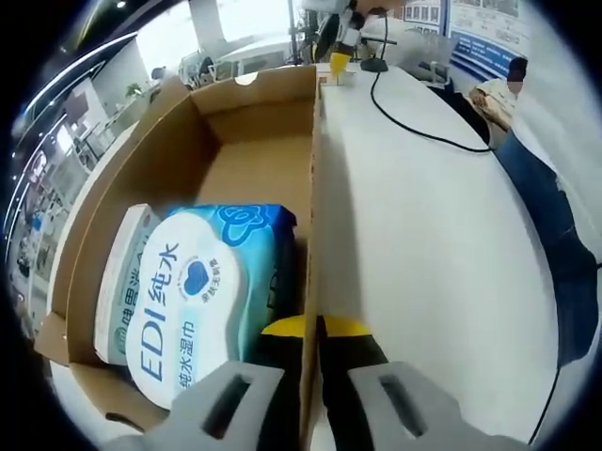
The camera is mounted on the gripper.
Measured from the camera, the farther of pixel (357, 133) and pixel (377, 349) is pixel (357, 133).
In camera coordinates, pixel (295, 146) has a depth of 215 millimeters.
The actual distance between pixel (295, 146) and pixel (267, 157) is close to 35 millimeters.
Pixel (267, 157) lies at roughly 208 millimeters from the camera.
From where the picture was taken, pixel (442, 329) is about 108 millimeters away.
Measured from the camera, pixel (435, 211) is 160 millimeters away.
The depth at pixel (294, 319) is 91 millimeters.
